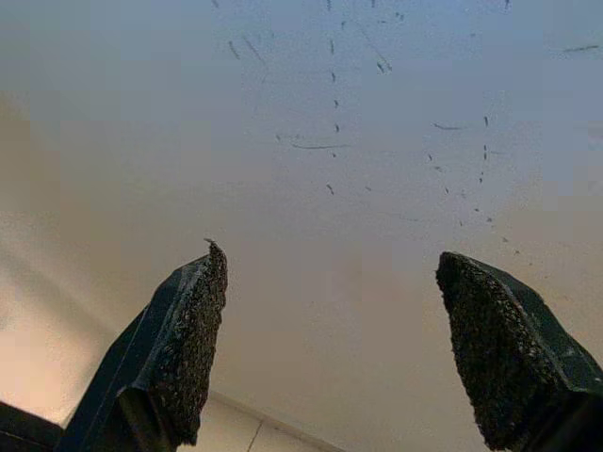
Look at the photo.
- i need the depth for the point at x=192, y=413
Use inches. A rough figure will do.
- roughly 3 inches
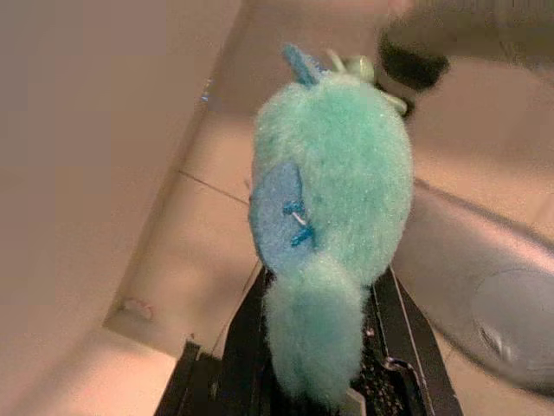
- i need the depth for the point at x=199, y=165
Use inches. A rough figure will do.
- roughly 31 inches
